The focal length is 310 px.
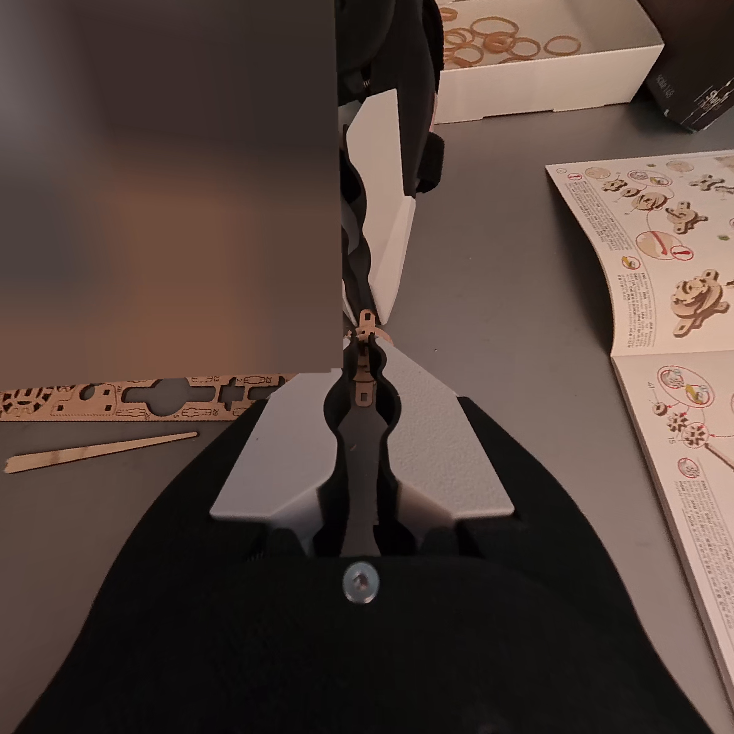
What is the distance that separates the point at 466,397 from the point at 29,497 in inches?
8.77

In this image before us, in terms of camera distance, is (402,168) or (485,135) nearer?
(402,168)

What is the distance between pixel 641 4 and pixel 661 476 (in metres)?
0.338

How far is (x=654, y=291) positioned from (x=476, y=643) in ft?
0.632

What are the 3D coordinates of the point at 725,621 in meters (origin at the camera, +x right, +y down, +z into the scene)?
(0.139, 0.099, 0.121)

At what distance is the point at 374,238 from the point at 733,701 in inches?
8.97

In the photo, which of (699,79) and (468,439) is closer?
(468,439)

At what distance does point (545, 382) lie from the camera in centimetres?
16.4

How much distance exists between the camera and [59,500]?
0.159m

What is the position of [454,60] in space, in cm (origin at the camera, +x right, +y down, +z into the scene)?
(7.7, -26.9, 27.2)

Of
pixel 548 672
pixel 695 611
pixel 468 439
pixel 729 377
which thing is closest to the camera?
pixel 548 672

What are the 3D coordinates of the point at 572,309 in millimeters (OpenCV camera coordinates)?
(118, -33, 178)

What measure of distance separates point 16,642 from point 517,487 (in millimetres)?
222

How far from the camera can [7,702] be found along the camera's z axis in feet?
0.425

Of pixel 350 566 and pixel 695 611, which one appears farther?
pixel 695 611

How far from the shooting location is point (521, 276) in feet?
0.619

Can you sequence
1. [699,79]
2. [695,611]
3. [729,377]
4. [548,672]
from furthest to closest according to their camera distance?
[699,79], [729,377], [695,611], [548,672]

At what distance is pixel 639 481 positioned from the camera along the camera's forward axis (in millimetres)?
144

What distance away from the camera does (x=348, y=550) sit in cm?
14.2

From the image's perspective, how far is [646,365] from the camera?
0.160 m

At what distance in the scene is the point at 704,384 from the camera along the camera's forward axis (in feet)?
0.505

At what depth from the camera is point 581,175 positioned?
210 mm

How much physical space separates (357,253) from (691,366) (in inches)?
7.47
